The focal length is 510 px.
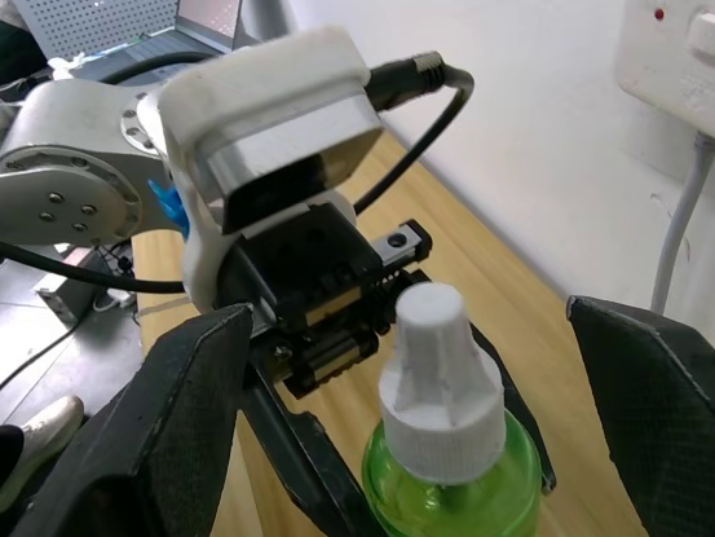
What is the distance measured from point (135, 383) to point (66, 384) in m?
1.301

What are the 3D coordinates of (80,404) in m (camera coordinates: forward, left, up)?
(1.101, 0.601, -0.295)

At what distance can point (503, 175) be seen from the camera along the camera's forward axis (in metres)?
0.409

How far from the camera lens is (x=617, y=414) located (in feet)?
0.282

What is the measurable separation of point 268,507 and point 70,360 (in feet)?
3.730

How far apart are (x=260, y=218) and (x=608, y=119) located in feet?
0.722

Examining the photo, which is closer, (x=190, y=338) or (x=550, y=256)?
(x=190, y=338)

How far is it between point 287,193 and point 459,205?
0.346 m

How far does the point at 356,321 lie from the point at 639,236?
20.5 centimetres

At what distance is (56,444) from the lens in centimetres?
103.6

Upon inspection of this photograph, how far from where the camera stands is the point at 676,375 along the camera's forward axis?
69 millimetres

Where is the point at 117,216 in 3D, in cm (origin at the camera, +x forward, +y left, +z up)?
(20.8, 9.9, 2.1)

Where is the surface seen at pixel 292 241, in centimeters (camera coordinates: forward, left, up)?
(15.4, 2.0, 0.8)

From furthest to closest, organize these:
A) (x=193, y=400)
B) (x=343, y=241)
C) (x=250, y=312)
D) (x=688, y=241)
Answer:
(x=688, y=241), (x=343, y=241), (x=250, y=312), (x=193, y=400)

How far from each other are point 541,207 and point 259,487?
0.273m

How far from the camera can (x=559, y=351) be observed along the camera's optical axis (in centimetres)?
32.7

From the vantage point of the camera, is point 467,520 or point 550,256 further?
point 550,256

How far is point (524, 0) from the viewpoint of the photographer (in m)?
0.303

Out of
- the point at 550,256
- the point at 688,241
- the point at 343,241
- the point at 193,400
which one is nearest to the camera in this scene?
the point at 193,400

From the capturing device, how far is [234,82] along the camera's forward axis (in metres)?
0.101

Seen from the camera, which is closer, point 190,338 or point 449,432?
point 190,338

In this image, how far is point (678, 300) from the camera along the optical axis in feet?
0.885

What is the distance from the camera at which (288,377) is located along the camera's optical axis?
0.528 feet
